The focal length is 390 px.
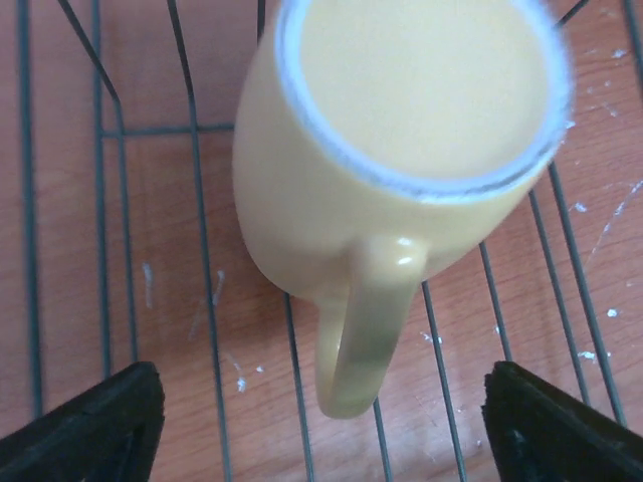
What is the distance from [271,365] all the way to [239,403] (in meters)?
0.02

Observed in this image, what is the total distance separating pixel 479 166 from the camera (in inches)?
2.71

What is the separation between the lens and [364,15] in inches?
2.80

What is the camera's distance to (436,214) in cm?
6.9

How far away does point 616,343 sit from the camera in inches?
7.67

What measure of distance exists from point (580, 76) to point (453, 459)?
0.21m

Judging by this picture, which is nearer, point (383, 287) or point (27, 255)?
point (383, 287)

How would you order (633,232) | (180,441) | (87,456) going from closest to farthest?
(87,456) → (180,441) → (633,232)

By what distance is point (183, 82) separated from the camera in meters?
0.19

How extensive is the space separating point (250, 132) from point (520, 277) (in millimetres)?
164

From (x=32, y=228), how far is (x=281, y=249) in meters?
0.14

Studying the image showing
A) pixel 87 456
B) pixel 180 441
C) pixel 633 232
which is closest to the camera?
pixel 87 456

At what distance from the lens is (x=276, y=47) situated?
6.9 cm

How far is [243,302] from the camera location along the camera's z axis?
17.7cm

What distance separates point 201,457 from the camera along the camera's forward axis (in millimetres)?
165

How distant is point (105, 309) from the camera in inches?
6.65

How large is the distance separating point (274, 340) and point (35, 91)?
0.16m

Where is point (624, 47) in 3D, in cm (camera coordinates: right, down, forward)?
(17.4, -11.1, 22.2)

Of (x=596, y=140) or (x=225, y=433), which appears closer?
(x=225, y=433)

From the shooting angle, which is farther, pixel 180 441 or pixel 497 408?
pixel 180 441

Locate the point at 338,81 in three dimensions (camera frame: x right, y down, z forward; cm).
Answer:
(0.3, -2.8, 6.8)

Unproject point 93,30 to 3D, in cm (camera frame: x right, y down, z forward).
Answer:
(-10.7, -10.1, 18.6)
